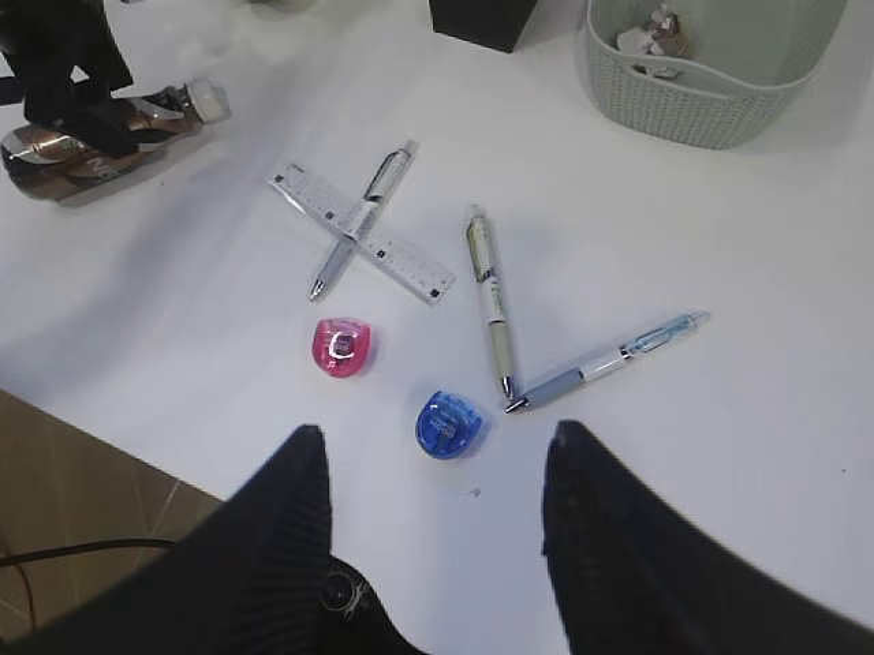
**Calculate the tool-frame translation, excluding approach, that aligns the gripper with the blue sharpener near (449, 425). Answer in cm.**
It's 1.5 centimeters right and 17.8 centimeters down.

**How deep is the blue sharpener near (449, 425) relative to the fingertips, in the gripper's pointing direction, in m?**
Around 0.260 meters to go.

